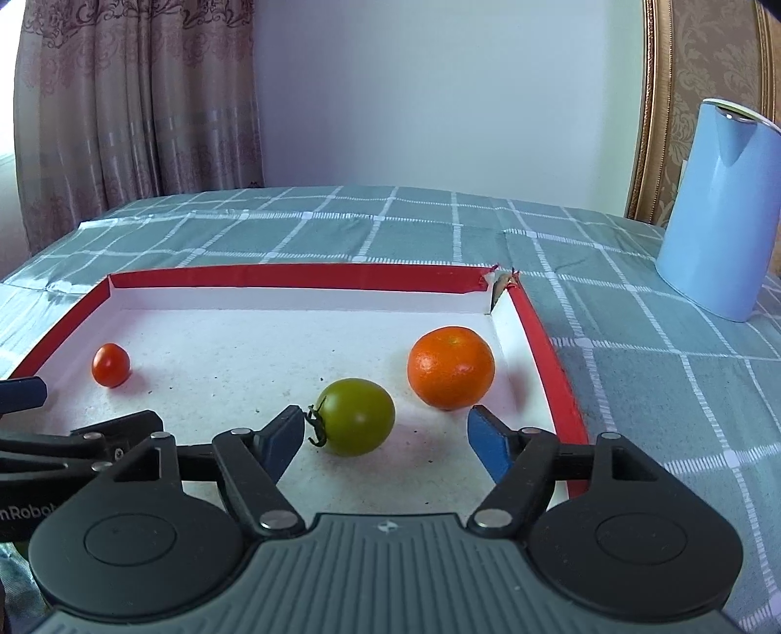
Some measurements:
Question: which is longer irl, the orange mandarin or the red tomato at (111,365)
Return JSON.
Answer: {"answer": "orange mandarin"}

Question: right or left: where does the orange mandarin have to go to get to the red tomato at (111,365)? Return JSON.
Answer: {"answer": "left"}

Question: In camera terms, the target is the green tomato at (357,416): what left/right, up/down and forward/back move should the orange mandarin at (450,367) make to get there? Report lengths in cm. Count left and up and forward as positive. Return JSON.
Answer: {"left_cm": 4.2, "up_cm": -1.7, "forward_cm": -2.5}

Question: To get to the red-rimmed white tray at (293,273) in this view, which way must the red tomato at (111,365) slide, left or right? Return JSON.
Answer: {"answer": "right"}

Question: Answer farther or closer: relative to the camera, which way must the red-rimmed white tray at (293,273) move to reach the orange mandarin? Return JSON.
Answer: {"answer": "closer"}

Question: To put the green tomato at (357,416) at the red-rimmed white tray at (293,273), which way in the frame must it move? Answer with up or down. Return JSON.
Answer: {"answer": "up"}

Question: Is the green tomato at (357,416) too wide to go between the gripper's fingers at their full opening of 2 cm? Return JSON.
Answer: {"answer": true}

